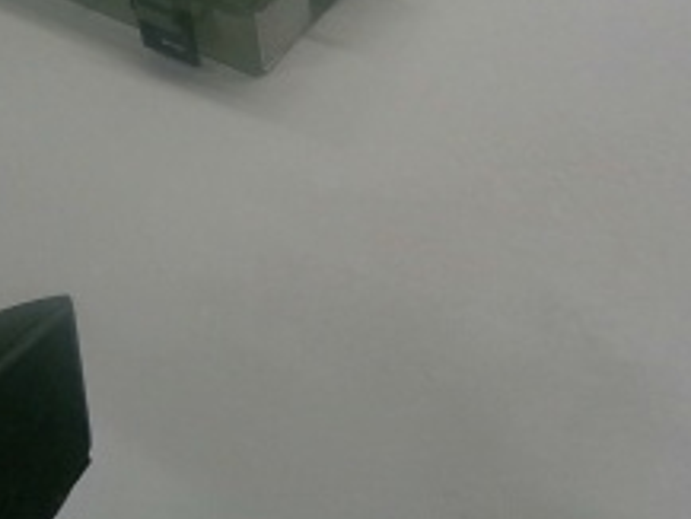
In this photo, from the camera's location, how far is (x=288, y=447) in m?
0.200

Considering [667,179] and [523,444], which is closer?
[523,444]

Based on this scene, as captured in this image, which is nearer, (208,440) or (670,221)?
(208,440)

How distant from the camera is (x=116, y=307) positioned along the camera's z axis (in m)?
0.229

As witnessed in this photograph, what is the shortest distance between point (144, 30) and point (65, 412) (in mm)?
236

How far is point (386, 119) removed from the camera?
27.4 centimetres

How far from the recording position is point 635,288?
0.227 metres

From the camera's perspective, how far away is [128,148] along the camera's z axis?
0.270 meters

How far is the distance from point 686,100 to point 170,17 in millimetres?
205

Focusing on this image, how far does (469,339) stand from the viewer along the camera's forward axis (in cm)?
21.8

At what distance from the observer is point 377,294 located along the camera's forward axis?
228 mm

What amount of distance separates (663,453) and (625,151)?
0.118 meters

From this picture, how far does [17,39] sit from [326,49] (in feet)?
0.450

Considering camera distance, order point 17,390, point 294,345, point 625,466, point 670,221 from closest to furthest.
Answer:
point 17,390
point 625,466
point 294,345
point 670,221

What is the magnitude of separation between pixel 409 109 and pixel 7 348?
22.2 centimetres

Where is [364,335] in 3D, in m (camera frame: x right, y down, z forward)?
(0.006, 0.024, 0.220)

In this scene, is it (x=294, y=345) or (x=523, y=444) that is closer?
(x=523, y=444)

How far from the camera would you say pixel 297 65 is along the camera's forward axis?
294mm

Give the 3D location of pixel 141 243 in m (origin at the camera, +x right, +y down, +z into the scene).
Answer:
(-0.071, -0.005, 0.244)

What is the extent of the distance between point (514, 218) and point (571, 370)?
0.199ft

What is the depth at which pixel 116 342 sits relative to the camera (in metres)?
0.221

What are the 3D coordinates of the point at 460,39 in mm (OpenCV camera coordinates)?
(49, -94, 300)

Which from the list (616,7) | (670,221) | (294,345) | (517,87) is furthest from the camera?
(616,7)
